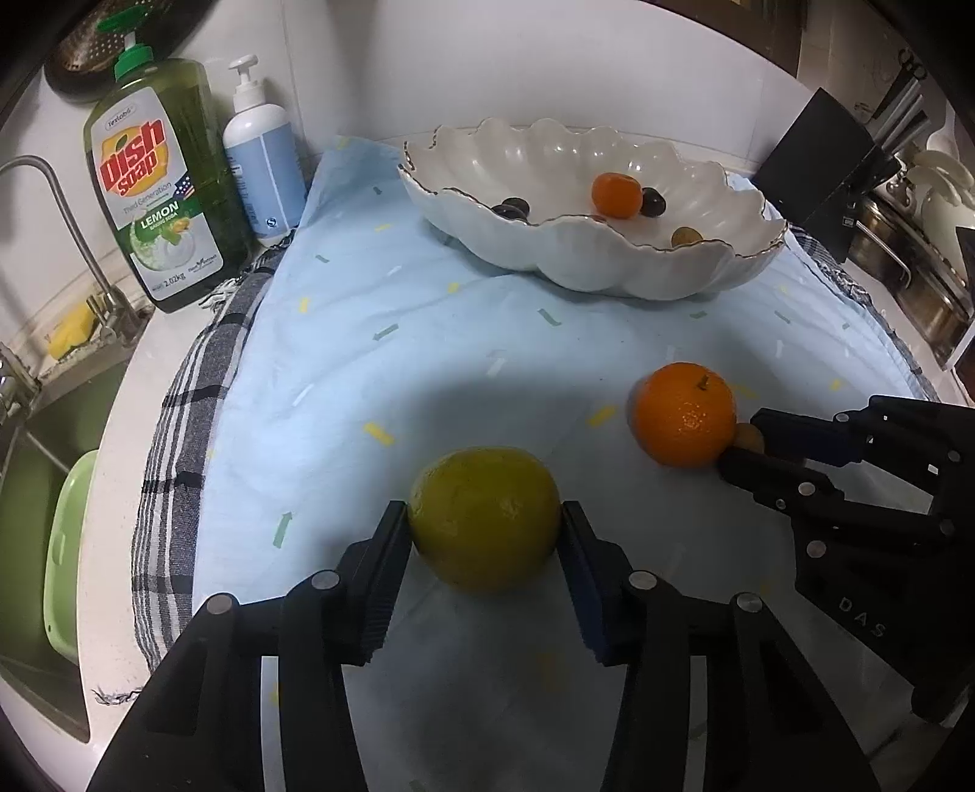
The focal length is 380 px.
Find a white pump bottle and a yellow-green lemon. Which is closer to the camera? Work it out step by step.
White pump bottle: pixel (264, 164), depth ≈ 21.1 cm
Yellow-green lemon: pixel (484, 518), depth ≈ 9.4 cm
Compare the depths: 9.4 < 21.1
Answer: yellow-green lemon
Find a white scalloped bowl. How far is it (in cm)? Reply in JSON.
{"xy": [609, 268], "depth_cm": 16.2}
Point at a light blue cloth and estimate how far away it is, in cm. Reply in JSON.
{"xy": [378, 365], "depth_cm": 17.9}
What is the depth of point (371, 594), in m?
0.072
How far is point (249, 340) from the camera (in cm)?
19.1
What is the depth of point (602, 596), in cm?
7.1
